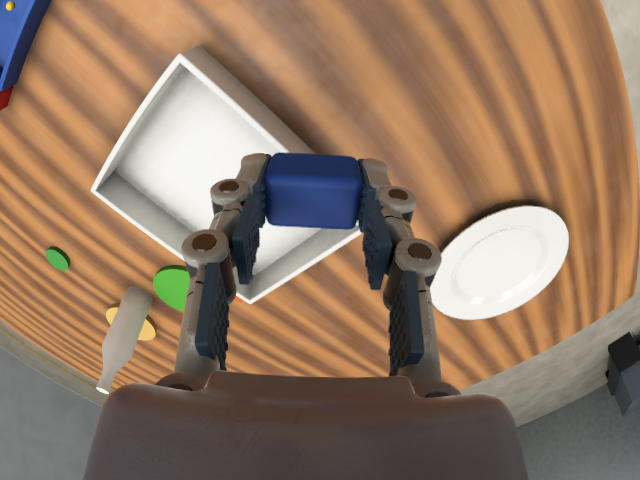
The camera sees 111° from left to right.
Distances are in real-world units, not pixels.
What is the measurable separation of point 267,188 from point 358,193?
0.120 ft

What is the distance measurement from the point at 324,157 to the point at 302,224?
31 millimetres

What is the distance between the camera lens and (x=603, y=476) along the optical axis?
2602 millimetres

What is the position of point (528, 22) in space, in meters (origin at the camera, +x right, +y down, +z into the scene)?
(0.184, -0.192, 0.204)

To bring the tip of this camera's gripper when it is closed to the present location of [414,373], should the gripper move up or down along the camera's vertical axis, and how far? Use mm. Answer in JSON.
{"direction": "down", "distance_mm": 51}

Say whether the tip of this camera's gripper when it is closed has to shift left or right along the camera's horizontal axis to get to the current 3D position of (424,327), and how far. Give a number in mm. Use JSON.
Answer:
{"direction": "right", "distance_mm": 29}

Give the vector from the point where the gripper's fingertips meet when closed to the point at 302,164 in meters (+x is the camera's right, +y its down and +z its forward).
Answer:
(-0.004, -0.013, -0.004)

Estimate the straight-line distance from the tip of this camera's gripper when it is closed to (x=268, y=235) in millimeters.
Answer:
226

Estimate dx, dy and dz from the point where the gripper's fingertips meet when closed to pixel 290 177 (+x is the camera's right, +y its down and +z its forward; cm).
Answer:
(-0.9, -0.6, -1.2)

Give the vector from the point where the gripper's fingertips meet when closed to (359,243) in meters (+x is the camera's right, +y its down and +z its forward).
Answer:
(0.048, 0.022, 0.233)

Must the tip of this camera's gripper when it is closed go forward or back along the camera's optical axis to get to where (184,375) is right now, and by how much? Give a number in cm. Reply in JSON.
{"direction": "back", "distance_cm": 7.6}

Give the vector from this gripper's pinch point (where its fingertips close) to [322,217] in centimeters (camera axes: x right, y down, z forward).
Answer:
(0.4, 0.9, -0.1)

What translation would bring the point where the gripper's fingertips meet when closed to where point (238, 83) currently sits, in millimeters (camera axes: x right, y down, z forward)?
(-65, -112, 108)

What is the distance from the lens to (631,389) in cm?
205.6

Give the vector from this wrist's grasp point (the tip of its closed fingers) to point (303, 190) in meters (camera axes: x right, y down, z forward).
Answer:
(-0.004, -0.001, -0.010)

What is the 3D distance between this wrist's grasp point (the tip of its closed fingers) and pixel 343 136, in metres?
0.169

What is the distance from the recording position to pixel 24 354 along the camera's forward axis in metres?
2.697

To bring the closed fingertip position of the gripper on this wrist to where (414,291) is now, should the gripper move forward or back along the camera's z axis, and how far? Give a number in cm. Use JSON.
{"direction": "back", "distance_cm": 5.2}

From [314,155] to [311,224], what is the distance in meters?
0.031

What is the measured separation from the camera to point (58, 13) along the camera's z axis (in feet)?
0.610
